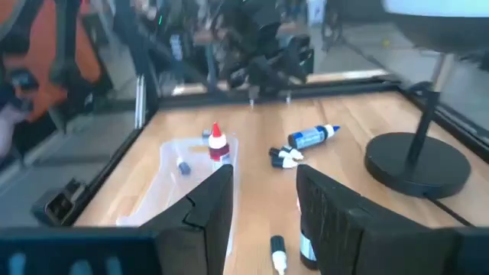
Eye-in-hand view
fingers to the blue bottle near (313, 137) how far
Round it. The gap from the gripper tips to the blue bottle near (313, 137) is around 0.42 meters.
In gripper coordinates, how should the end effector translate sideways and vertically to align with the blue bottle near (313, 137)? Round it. To center the blue bottle near (313, 137) on the tool axis, the gripper moves 0.13 meters to the right and 0.12 meters down.
